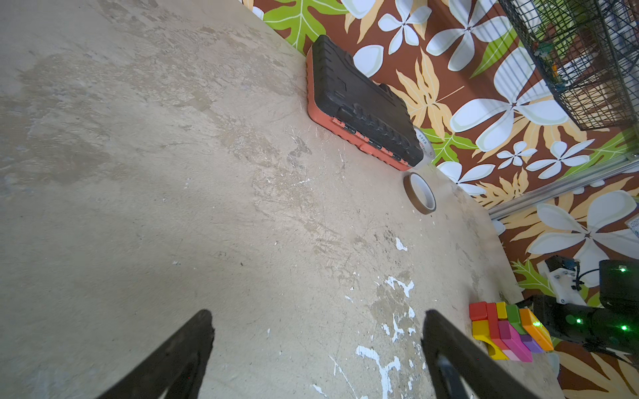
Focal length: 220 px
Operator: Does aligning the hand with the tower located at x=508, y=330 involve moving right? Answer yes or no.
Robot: yes
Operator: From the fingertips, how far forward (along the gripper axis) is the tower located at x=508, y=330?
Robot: Approximately 16.4 centimeters.
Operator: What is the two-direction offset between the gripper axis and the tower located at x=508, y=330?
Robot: Right 30.6 centimeters; down 25.0 centimeters.
